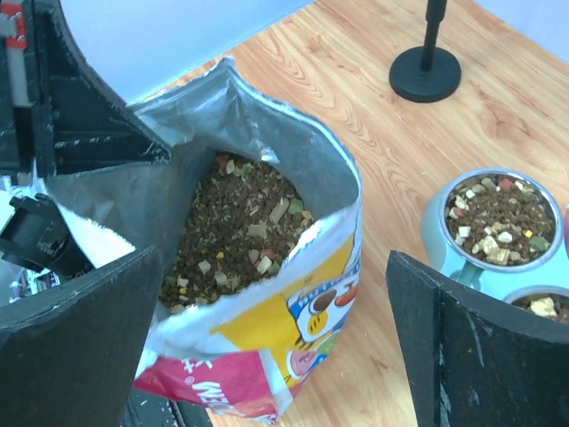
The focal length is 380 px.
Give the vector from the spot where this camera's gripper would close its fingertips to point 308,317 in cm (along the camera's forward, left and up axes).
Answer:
(12.2, -2.1, -5.6)

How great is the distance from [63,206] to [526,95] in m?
0.623

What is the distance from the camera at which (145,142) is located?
0.261 metres

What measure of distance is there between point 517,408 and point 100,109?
0.245m

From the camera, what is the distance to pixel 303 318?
268 millimetres

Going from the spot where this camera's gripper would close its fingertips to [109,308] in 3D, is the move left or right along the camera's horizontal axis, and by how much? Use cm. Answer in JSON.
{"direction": "left", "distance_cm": 4.5}

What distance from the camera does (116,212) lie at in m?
0.276

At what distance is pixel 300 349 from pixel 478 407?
0.777 feet

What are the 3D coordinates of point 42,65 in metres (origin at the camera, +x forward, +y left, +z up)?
(0.196, 0.125, 0.077)

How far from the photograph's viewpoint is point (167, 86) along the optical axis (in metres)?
0.750

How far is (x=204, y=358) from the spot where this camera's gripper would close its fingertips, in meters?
0.131

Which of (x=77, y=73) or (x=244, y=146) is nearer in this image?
(x=77, y=73)

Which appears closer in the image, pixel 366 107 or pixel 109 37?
pixel 366 107

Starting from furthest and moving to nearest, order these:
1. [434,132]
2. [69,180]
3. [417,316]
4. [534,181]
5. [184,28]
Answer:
[184,28]
[434,132]
[534,181]
[69,180]
[417,316]

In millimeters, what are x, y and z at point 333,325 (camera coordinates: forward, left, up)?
(320, -41, -94)

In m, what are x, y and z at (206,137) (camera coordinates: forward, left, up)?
(0.303, 0.062, 0.060)

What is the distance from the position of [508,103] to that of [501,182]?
6.84 inches

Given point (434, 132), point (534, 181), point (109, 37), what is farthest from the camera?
point (109, 37)

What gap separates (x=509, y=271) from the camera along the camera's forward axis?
0.410 metres

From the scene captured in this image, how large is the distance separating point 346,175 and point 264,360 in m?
0.154

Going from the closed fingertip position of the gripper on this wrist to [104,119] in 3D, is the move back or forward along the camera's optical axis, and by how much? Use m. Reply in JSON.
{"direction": "forward", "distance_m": 0.087}

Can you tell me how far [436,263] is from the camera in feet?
1.481

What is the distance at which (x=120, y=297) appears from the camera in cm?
11.5

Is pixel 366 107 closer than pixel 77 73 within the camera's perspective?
No

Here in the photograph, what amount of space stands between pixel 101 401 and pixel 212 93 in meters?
0.214

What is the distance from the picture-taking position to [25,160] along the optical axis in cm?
21.2

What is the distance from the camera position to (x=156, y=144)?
26.6 cm
